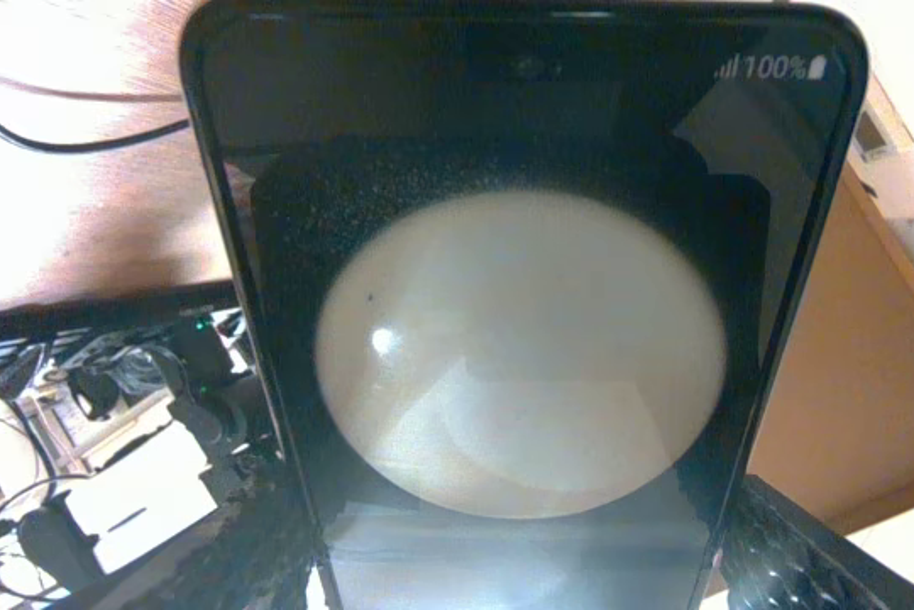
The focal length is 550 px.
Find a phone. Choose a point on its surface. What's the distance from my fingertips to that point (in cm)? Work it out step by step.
Where the fingertips would meet: pixel (521, 500), depth ≈ 9.5 cm
Phone: pixel (523, 178), depth ≈ 6.5 cm
Forward = object depth − fingertip depth = 6.5 − 9.5 = -3.0 cm
Right of the fingertips ≈ 0.1 cm
Down from the fingertips ≈ -4.9 cm
Total distance = √(forward² + right² + down²) = √((-3.0)² + 0.1² + (-4.9)²) = 5.7 cm
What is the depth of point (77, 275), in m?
0.397
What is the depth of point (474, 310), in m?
0.072
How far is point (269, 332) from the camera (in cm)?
7.4
